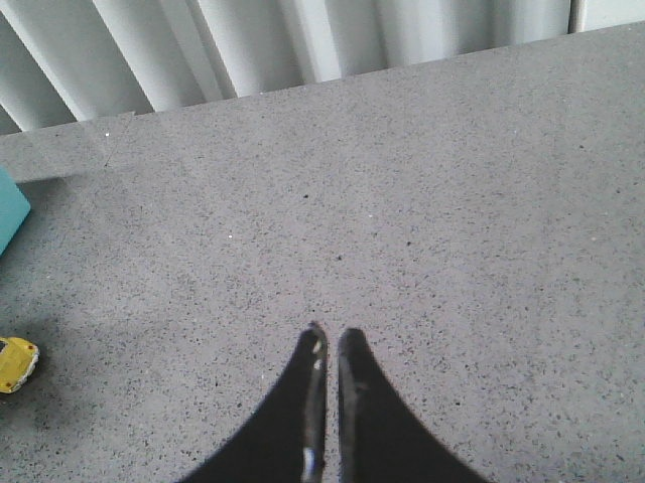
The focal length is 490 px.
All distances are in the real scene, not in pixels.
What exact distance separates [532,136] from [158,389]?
0.390 m

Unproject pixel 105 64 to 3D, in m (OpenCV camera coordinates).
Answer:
(-0.292, -0.220, 0.658)

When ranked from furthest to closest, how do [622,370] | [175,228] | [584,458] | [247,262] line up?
[175,228]
[247,262]
[622,370]
[584,458]

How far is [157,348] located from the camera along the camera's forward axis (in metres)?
0.399

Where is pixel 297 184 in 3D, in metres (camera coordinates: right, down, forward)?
(-0.029, -0.047, 0.501)

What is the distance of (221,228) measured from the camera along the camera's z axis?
0.482 m

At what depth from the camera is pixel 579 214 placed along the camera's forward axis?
38.8 centimetres

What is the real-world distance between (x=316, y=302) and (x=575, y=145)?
0.269 metres

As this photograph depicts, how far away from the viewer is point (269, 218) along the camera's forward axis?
47.5cm

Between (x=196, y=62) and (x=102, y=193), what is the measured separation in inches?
8.31

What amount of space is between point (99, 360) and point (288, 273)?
0.168 metres

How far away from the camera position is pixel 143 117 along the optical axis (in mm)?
677

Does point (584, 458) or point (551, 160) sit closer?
point (584, 458)

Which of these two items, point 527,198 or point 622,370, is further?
point 527,198

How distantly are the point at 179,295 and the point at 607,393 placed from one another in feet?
1.077

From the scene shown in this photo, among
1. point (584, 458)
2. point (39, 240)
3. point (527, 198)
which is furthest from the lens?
point (39, 240)

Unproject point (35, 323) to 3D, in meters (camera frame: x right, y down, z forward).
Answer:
(-0.263, 0.084, 0.451)

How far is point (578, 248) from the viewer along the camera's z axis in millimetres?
368

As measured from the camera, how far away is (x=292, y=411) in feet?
0.259

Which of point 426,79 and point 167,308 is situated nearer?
point 167,308

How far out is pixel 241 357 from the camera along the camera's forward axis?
1.230 feet

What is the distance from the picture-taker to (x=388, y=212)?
442mm

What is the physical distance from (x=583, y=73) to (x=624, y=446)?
376 mm
